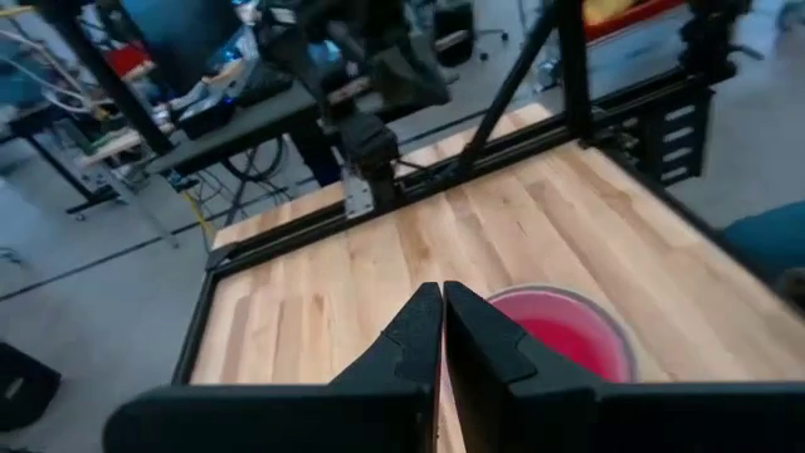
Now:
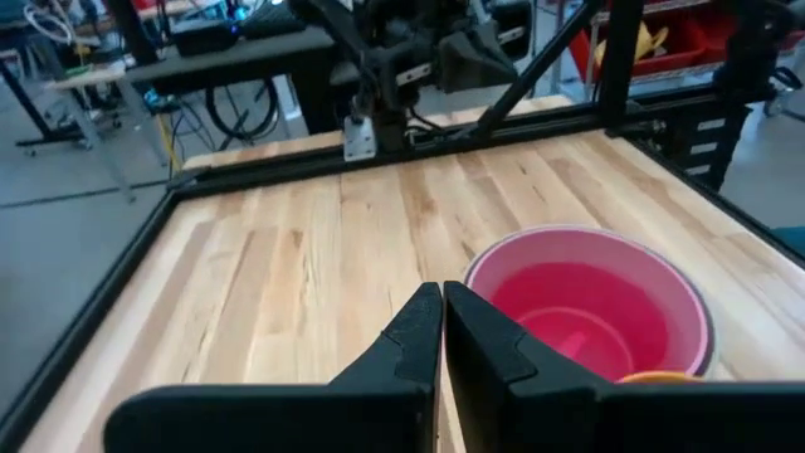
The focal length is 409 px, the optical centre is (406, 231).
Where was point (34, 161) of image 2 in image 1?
[84, 224]
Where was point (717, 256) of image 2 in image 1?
[673, 270]
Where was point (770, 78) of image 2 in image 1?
[728, 57]
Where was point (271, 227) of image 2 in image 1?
[296, 295]
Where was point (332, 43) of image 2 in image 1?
[313, 99]
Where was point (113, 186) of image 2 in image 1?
[156, 236]
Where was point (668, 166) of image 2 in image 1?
[634, 175]
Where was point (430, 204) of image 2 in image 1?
[426, 251]
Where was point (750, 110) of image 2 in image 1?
[713, 92]
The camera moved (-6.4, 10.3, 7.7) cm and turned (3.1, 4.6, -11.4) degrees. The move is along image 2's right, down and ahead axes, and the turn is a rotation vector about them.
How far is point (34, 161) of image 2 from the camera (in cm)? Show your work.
In image 1: (84, 224)
Lens distortion: small
Corrected for the turn = (84, 224) rotated by (-3.1, -4.6, 11.4) degrees = (35, 175)
Disparity in y = 175 - 161 = 14 px
Pixels from centre = 175 - 231 = -56 px
Depth = (focal length * move down - pixels from centre * move ahead) / disparity = (409 * 10.3 - (-56) * 7.7) / 14 = (4212.7 - (-431.2)) / 14 = 4643.9 / 14 = 331.7 cm
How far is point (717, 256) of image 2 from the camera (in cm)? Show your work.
In image 1: (673, 270)
Lens distortion: small
Corrected for the turn = (673, 270) rotated by (-3.1, -4.6, 11.4) degrees = (617, 337)
Disparity in x = 617 - 717 = -100 px
Pixels from centre = 617 - 406 = 211 px
Depth = (focal length * move right - pixels from centre * move ahead) / disparity = (409 * (-6.4) - 211 * 7.7) / (-100) = (-2617.6 - 1624.7) / (-100) = -4242.3 / (-100) = 42.4 cm
